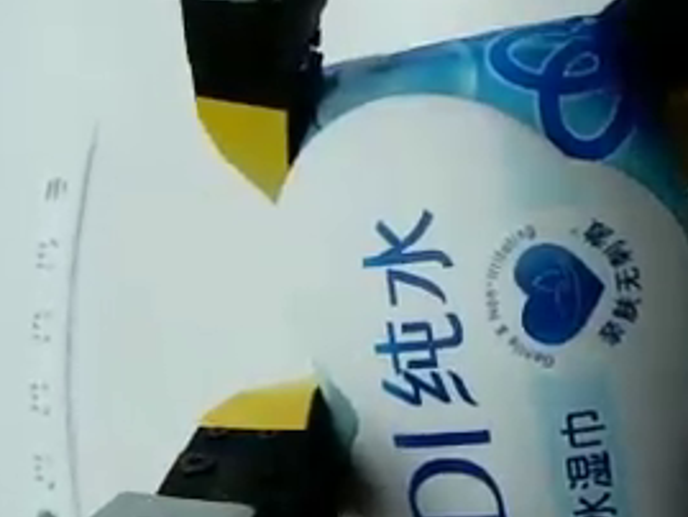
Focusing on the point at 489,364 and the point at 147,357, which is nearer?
the point at 489,364

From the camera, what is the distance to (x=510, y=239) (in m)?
0.083

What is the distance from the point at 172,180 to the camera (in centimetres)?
25.5

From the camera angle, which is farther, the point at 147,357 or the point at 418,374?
the point at 147,357

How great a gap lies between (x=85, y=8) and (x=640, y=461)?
1.459ft

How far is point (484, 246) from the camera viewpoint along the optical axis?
0.084 metres

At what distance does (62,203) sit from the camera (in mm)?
300

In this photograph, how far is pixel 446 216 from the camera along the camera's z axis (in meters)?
0.087

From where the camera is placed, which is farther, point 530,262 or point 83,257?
point 83,257

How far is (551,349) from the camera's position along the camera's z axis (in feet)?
0.257

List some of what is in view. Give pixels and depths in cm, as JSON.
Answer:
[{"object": "white table", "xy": [75, 318], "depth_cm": 27.0}]

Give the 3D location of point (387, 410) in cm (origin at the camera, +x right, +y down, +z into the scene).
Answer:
(0.6, 2.6, 9.1)

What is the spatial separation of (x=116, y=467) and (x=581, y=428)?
0.233 metres

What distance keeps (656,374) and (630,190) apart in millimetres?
31

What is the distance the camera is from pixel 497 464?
0.259ft

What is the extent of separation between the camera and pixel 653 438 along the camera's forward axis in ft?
0.235

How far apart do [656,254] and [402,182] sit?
0.044 metres

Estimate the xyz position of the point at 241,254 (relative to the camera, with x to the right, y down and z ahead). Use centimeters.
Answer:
(-4.3, 0.0, 22.4)
